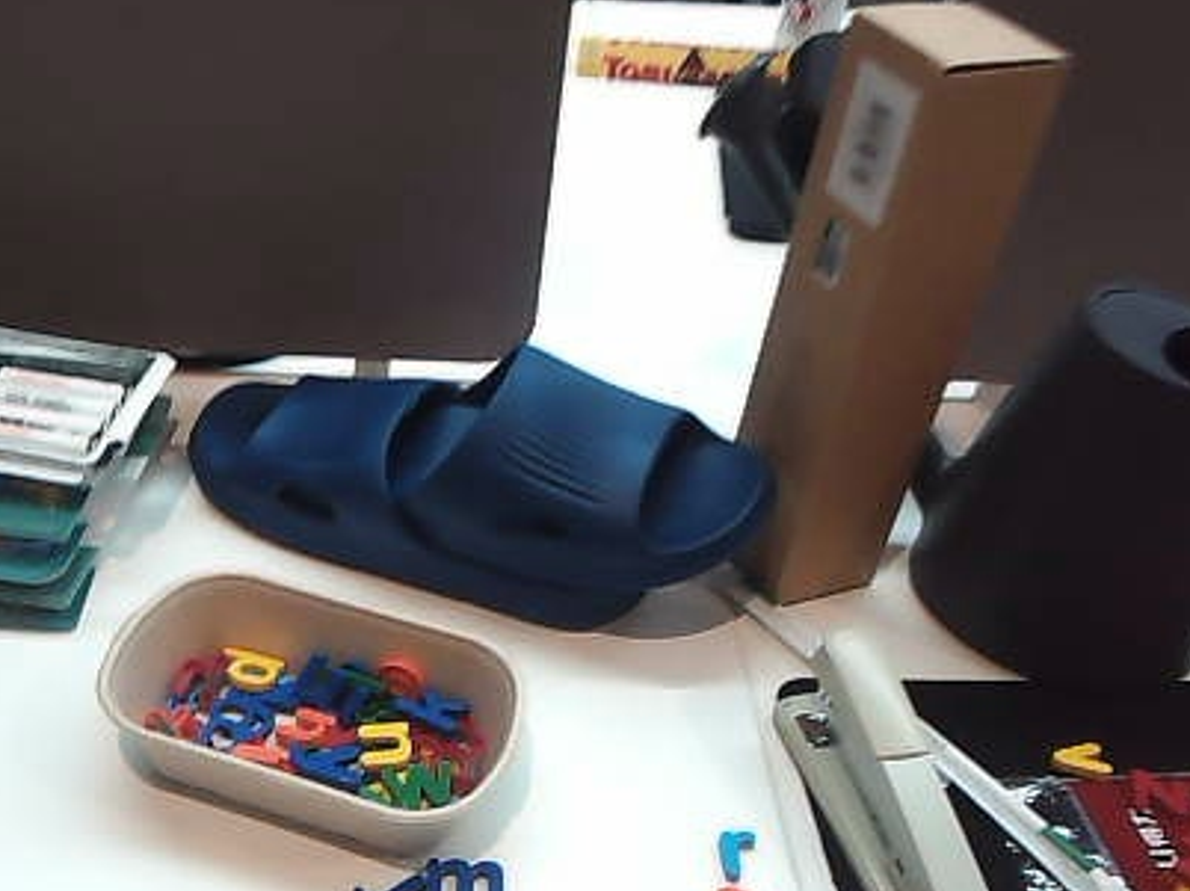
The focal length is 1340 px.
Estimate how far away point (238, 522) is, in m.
0.757
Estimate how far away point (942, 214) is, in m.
0.583
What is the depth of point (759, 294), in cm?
97.9
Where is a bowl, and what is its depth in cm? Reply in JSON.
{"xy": [196, 617], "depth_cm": 65.4}
